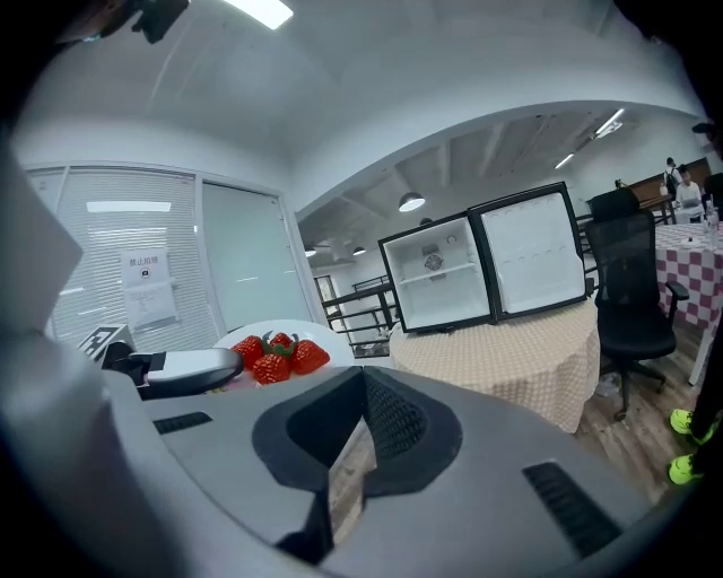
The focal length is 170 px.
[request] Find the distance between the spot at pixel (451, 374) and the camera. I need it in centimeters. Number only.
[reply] 45.1
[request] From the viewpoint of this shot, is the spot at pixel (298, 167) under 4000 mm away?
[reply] Yes.
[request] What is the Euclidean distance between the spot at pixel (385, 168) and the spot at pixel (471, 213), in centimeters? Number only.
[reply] 139.9
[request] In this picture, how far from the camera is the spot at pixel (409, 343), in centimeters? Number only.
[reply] 75.8
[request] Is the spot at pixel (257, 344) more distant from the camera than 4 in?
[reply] Yes.
